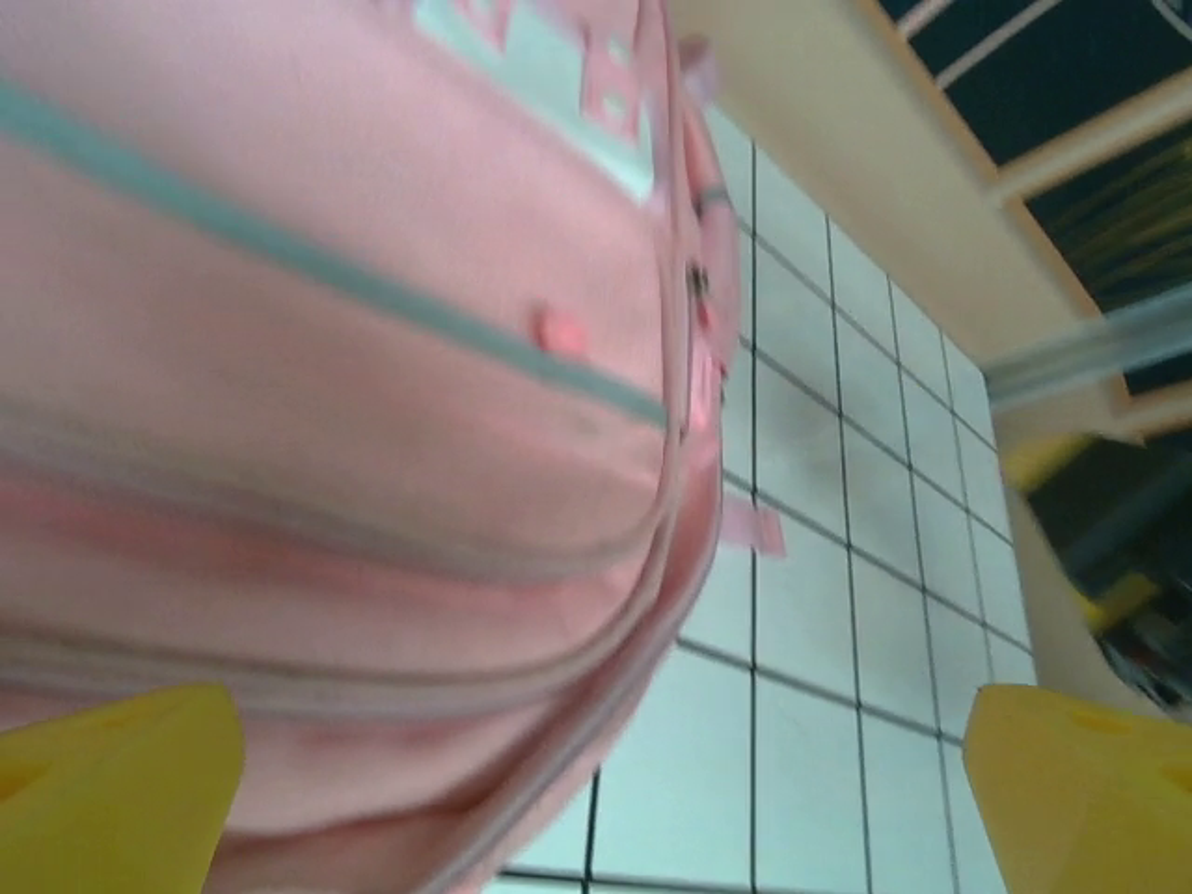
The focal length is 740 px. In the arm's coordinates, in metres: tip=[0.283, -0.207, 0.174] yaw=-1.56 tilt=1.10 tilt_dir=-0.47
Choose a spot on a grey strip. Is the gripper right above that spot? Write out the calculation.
Grey strip: at (406, 306)
Where the gripper would land: (326, 749)
Error right in the image ≈ -0.006 m (as if seen from straight overhead; perspective puts the point's pixel right of the landing spot)
Error up in the image ≈ 0.095 m
Image right, in the arm's axes = (cos(yaw), sin(yaw)) = (cos(-1.56), sin(-1.56)) = (0.011, -1.000)
Image up, in the arm's axes = (-sin(yaw), cos(yaw)) = (1.000, 0.011)
Move = error right × image right + error up × image up = -0.006 × (0.011, -1.000) + 0.095 × (1.000, 0.011) = (0.095, 0.007) m
Goal = tip + move = (0.283, -0.207) + (0.095, 0.007) = (0.378, -0.200) m
Distance to move = √(0.095² + 0.007²) = 0.095 m
Lined up (within 0.02 m)? 0.095 ≥ 0.02, so no
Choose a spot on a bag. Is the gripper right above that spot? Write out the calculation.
Bag: at (369, 278)
Where the gripper would land: (326, 749)
Error right in the image ≈ -0.016 m (as if seen from straight overhead; perspective puts the point's pixel right of the landing spot)
Error up in the image ≈ 0.098 m
Image right, in the arm's axes = (cos(yaw), sin(yaw)) = (cos(-1.56), sin(-1.56)) = (0.011, -1.000)
Image up, in the arm's axes = (-sin(yaw), cos(yaw)) = (1.000, 0.011)
Move = error right × image right + error up × image up = -0.016 × (0.011, -1.000) + 0.098 × (1.000, 0.011) = (0.098, 0.017) m
Goal = tip + move = (0.283, -0.207) + (0.098, 0.017) = (0.381, -0.190) m
Distance to move = √(0.098² + 0.017²) = 0.099 m
Lined up (within 0.02 m)? 0.099 ≥ 0.02, so no
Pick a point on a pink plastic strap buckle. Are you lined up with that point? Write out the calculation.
Pink plastic strap buckle: at (751, 526)
Where the gripper would land: (326, 749)
Error right in the image ≈ 0.255 m
Error up in the image ≈ 0.131 m
Image right, in the arm's axes = (cos(yaw), sin(yaw)) = (cos(-1.56), sin(-1.56)) = (0.011, -1.000)
Image up, in the arm's axes = (-sin(yaw), cos(yaw)) = (1.000, 0.011)
Move = error right × image right + error up × image up = 0.255 × (0.011, -1.000) + 0.131 × (1.000, 0.011) = (0.134, -0.254) m
Goal = tip + move = (0.283, -0.207) + (0.134, -0.254) = (0.417, -0.461) m
Distance to move = √(0.134² + (-0.254)²) = 0.287 m
Lined up (within 0.02 m)? 0.287 ≥ 0.02, so no
